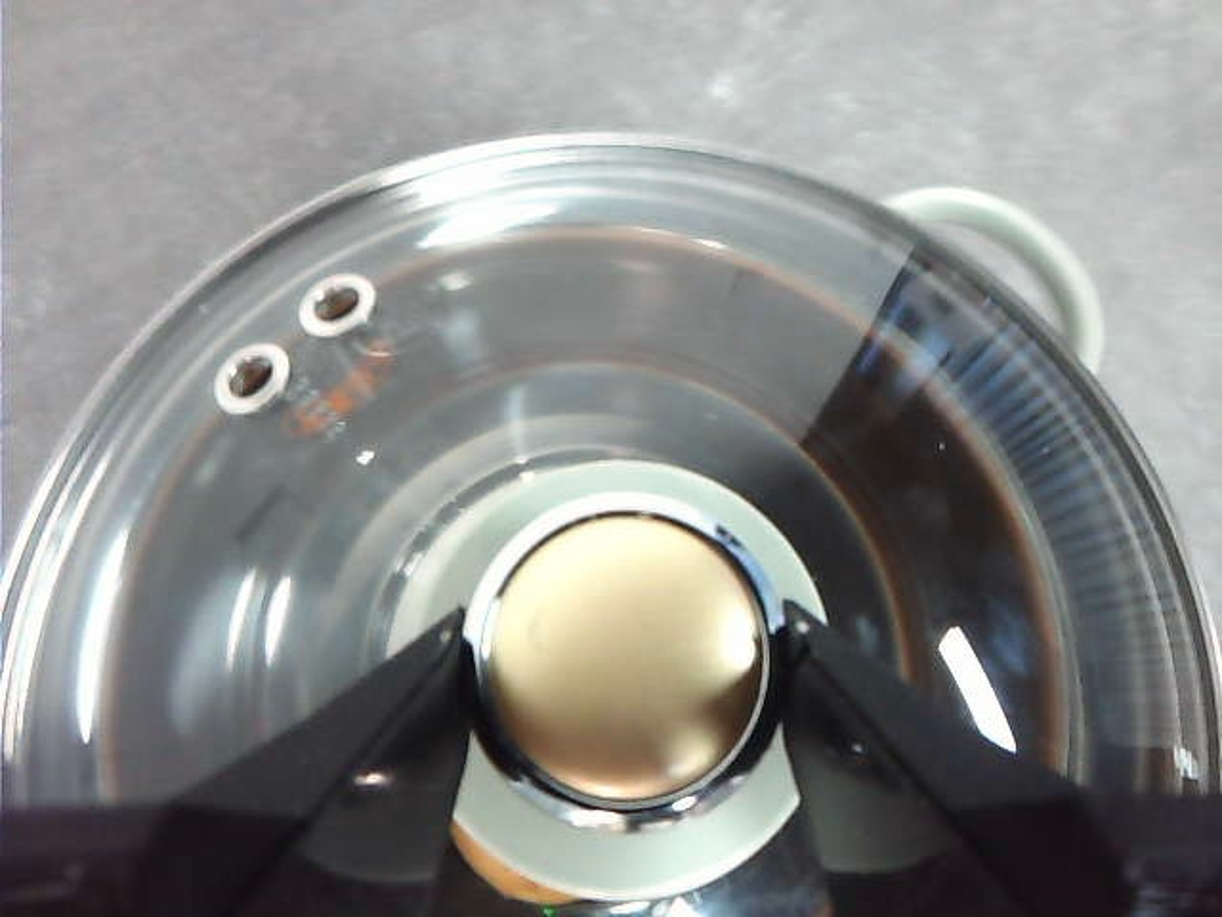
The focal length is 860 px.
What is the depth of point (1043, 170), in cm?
37.4
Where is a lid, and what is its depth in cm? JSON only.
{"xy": [493, 335], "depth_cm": 17.8}
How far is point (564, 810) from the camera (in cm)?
10.7
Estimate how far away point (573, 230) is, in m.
0.178
